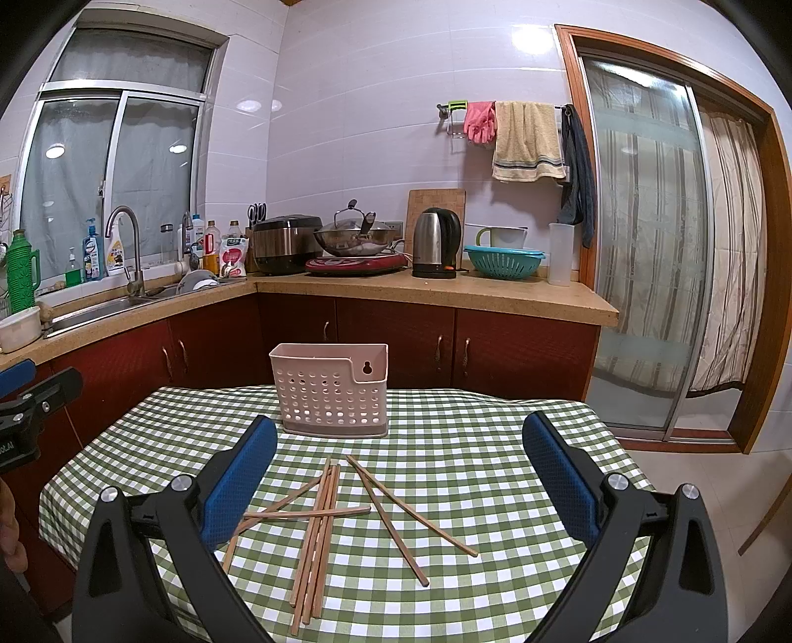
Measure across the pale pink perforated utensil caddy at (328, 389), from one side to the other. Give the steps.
True span: about 15.7 cm
Edge pixels: (328, 436), (329, 343)
Span in pixels = sqrt((329 - 328)^2 + (436 - 343)^2) = 93 px
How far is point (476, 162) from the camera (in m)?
1.115
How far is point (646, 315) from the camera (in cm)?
116.9
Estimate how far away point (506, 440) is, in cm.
46.9
